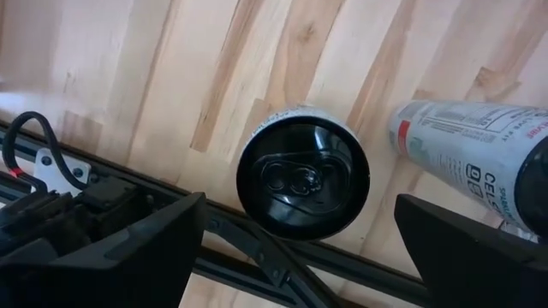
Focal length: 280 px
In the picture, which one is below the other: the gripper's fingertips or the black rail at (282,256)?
The black rail at (282,256)
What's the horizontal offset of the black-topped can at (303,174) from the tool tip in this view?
0.1cm to the right
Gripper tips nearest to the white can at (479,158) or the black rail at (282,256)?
The white can
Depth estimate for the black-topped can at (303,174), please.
Around 11.3cm
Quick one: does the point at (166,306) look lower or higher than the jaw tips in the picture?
Lower
